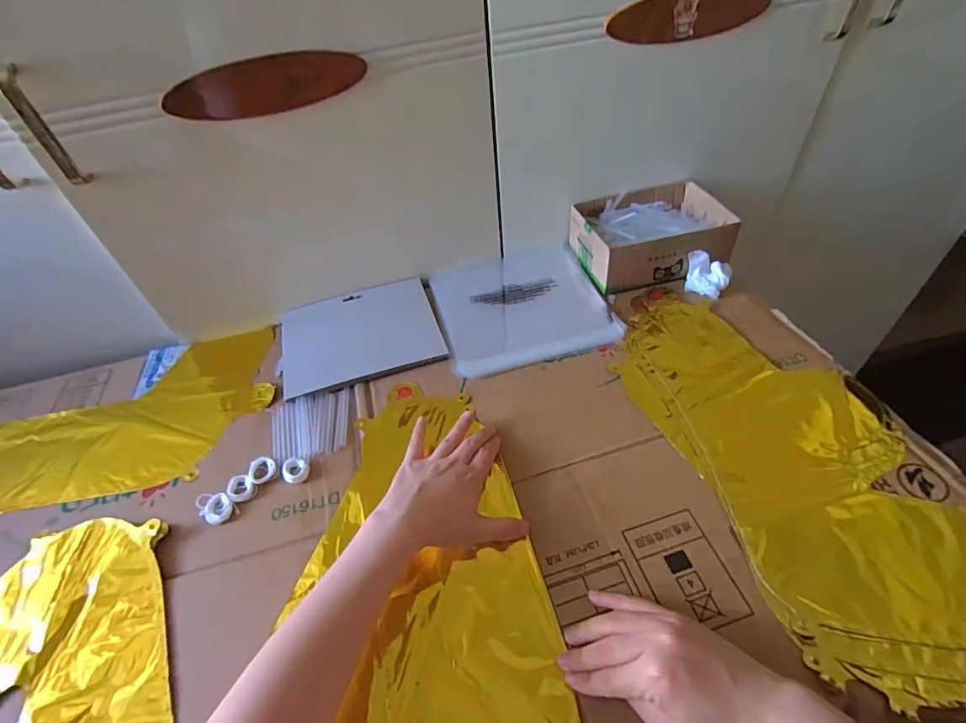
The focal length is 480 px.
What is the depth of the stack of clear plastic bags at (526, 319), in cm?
63.8
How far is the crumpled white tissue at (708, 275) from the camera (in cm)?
61.2
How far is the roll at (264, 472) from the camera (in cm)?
47.7
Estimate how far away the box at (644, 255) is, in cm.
66.1
